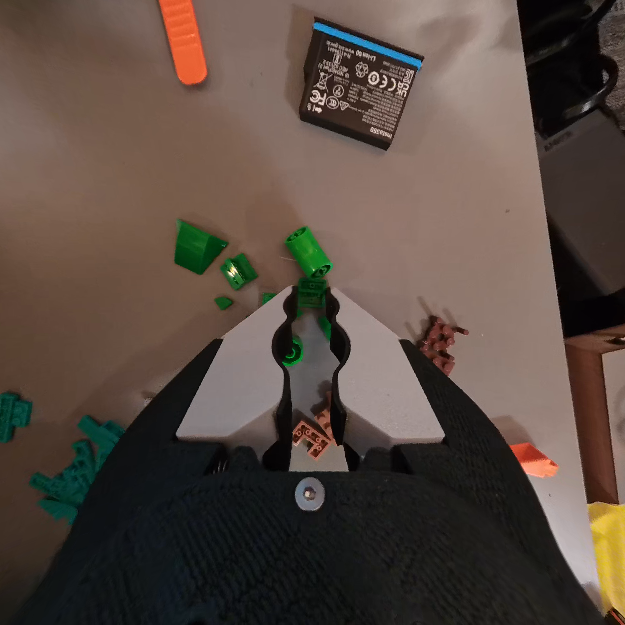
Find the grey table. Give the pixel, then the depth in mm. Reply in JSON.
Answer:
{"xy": [101, 169], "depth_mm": 147}

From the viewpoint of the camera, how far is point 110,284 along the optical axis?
0.512 feet

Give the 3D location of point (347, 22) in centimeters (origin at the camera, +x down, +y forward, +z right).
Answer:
(-15.0, 13.6, 1.8)

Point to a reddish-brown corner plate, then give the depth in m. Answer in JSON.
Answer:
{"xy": [311, 439], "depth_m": 0.163}

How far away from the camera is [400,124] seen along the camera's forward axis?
0.142 m

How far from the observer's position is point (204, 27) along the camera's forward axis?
13.7cm

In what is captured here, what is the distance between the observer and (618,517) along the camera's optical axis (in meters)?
0.174

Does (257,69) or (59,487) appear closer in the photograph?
(257,69)

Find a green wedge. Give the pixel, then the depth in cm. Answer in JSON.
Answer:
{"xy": [196, 246], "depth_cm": 14.4}

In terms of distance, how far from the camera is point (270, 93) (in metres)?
0.141

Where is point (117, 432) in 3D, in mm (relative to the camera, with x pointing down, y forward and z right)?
(76, 166, -123)

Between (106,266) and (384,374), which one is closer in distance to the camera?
(384,374)

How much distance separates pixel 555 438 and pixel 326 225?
0.197 metres

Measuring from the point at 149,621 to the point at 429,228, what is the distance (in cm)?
17.1

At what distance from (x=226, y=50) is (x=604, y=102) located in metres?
0.229

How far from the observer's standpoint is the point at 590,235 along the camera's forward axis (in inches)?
6.15

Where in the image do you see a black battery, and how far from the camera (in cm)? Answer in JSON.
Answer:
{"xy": [358, 84], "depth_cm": 12.9}

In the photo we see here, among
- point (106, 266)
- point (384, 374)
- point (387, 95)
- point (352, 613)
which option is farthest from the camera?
point (106, 266)

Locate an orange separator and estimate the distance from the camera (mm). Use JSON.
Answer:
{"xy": [184, 44], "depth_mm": 132}

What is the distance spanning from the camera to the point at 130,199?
0.149 metres

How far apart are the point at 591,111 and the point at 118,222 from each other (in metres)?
0.297

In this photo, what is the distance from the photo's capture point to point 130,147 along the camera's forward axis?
145 mm

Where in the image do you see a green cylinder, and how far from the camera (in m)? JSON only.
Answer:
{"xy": [309, 252], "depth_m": 0.139}
